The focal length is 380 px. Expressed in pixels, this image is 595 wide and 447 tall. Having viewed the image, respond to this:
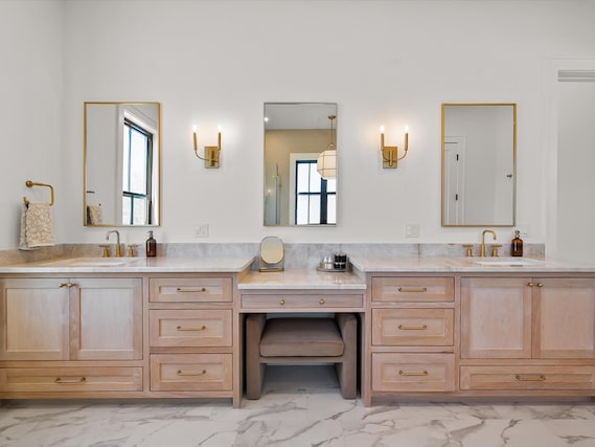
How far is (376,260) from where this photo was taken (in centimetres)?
257

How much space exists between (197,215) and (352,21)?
5.98 feet

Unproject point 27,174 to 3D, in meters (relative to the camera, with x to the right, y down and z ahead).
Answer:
(-1.73, -0.32, 2.47)

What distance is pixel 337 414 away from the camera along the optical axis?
7.11 ft

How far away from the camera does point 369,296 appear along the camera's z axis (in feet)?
7.32

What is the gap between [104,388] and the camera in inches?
87.6

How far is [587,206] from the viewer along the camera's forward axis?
12.0 ft

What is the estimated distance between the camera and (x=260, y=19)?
2.79 meters

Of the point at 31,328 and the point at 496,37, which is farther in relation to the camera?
the point at 496,37

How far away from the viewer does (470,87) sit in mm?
2798

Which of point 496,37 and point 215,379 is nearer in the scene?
point 215,379

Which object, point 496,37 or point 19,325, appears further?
point 496,37

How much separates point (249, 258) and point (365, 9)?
200cm

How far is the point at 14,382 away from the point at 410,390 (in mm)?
2297

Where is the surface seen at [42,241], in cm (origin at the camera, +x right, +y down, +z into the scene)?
(-161, 11, 243)

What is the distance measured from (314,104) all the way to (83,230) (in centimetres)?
193

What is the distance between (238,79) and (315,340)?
6.27ft

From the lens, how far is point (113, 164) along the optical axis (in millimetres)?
2798

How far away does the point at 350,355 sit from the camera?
231cm

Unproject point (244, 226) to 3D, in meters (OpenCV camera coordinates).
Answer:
(-0.39, 0.02, 2.82)

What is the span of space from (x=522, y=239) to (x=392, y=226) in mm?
955
